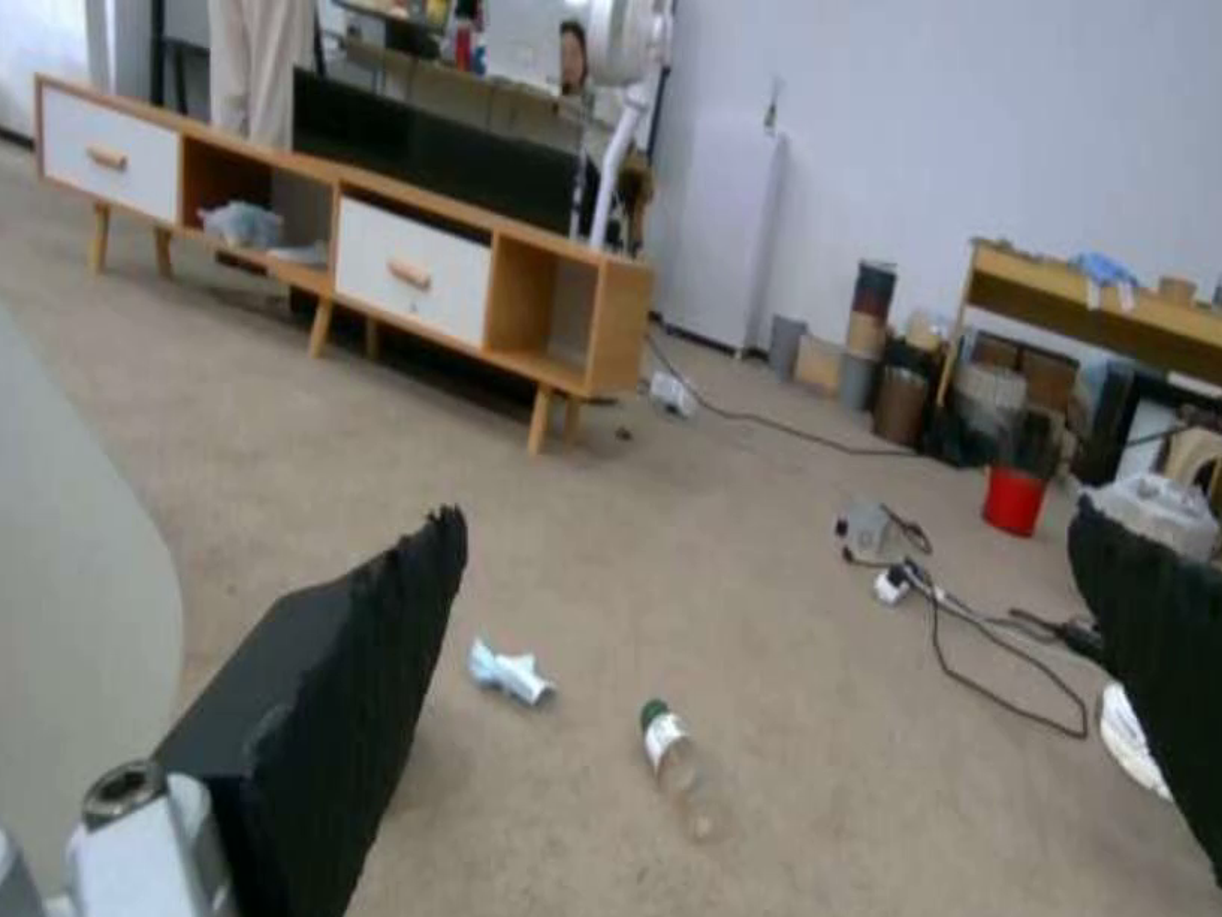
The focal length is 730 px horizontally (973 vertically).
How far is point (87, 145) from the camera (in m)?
2.030
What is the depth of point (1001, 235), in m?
4.282
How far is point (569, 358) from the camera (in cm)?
201.9
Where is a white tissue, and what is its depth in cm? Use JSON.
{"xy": [494, 670], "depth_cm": 93.8}
